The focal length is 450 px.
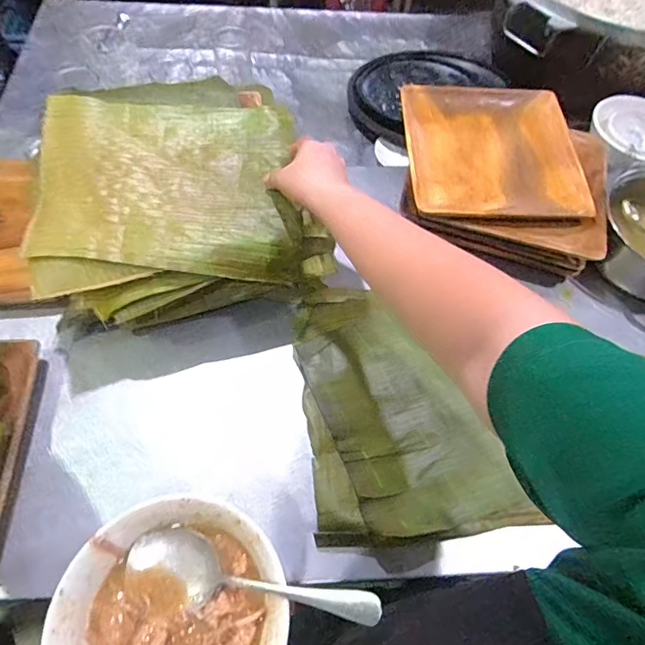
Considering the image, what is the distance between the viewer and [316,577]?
18.43 inches

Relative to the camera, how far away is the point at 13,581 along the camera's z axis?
0.461 m

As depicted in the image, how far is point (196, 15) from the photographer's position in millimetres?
1095

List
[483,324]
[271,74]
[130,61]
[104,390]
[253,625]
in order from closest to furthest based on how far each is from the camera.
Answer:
[483,324] → [253,625] → [104,390] → [130,61] → [271,74]

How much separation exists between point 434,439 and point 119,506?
35.7 centimetres

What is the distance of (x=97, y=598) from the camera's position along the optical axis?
0.368 metres

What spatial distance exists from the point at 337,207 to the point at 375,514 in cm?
32.0

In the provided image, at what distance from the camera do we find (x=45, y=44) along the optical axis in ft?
3.351

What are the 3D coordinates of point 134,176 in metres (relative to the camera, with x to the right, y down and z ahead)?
(-0.237, -0.184, 0.564)

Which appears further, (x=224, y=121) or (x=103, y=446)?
(x=224, y=121)

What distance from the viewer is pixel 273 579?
353 mm

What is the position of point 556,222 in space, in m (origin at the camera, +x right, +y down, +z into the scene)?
(0.333, -0.143, 0.637)

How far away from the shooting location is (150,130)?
60.5cm

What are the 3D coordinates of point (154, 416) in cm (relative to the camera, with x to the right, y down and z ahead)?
(-20.5, 11.4, 55.0)

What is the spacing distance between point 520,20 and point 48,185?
89.0 cm

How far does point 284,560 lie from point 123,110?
606 millimetres

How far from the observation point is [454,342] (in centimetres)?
34.6

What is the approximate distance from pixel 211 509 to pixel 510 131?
0.701m

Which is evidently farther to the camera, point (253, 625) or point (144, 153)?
point (144, 153)

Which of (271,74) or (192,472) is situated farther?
(271,74)

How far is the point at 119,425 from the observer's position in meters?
0.539

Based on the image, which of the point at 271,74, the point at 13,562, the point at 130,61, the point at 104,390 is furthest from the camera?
the point at 271,74

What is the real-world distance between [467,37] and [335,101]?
46.5 cm
